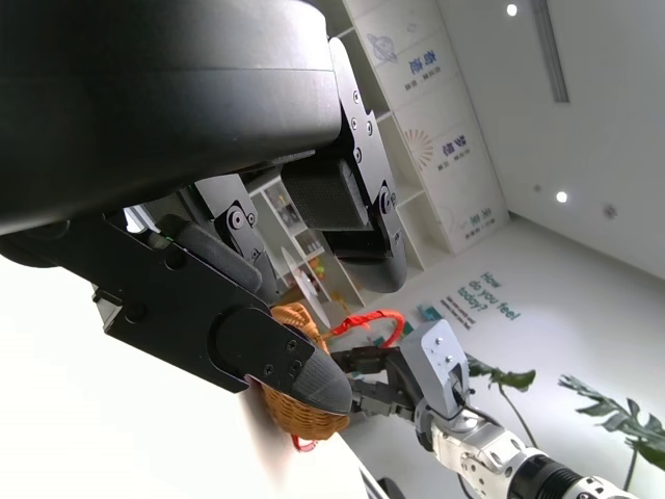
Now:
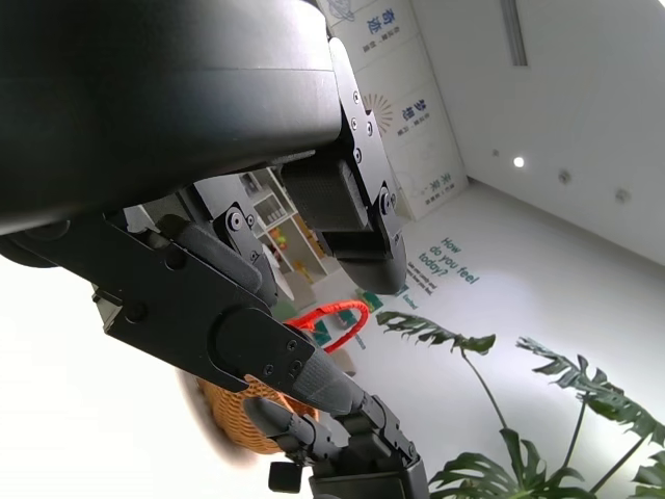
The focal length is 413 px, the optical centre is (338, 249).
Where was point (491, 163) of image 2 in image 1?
[533, 198]
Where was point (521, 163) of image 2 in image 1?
[564, 198]
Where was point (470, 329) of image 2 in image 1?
[508, 364]
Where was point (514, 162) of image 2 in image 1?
[557, 197]
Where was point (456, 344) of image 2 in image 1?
[494, 379]
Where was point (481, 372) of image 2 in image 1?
[521, 411]
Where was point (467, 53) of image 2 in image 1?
[507, 90]
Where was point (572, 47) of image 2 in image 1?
[614, 83]
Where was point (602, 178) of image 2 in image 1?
[651, 213]
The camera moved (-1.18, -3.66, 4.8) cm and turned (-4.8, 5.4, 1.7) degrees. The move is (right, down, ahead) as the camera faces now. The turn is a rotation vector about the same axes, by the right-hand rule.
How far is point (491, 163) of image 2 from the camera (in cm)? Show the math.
Same point in image 1: (533, 198)
Lens distortion: small
Without the rotation = (533, 198) rotated by (4.8, -5.4, -1.7) degrees = (488, 160)
Shift in x = 488 - 491 = -3 px, too small to triangulate
Estimated depth ~ 382.2 cm
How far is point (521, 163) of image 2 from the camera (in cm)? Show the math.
Same point in image 1: (564, 198)
Lens distortion: small
Without the rotation = (564, 198) rotated by (4.8, -5.4, -1.7) degrees = (516, 160)
Shift in x = 516 - 521 = -5 px, too small to triangulate
Estimated depth ~ 344.0 cm
